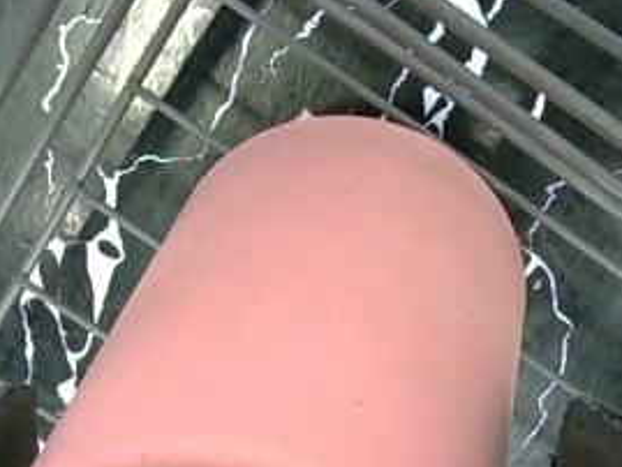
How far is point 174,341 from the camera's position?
11.2 centimetres

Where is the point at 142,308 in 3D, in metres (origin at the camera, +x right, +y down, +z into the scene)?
(-0.024, 0.011, 0.127)

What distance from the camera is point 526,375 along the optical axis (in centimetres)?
24.8

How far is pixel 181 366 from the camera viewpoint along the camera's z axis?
0.106m

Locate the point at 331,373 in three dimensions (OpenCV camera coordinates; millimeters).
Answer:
(2, 17, 106)

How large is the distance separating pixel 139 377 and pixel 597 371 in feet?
0.560

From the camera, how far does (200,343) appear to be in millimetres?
110

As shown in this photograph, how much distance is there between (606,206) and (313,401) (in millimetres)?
154

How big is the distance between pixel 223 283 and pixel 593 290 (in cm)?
14.6

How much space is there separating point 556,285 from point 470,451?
13.7cm

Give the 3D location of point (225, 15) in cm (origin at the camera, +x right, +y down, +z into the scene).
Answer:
(-2.2, -5.5, 23.4)

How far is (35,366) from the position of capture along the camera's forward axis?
0.875 feet

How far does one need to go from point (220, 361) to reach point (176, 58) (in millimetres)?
148

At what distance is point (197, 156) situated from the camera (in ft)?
0.802

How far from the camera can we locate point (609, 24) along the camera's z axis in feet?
0.732

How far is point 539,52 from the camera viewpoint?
0.227 m

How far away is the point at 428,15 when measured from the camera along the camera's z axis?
22.8cm

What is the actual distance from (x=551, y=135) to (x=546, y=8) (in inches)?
1.22
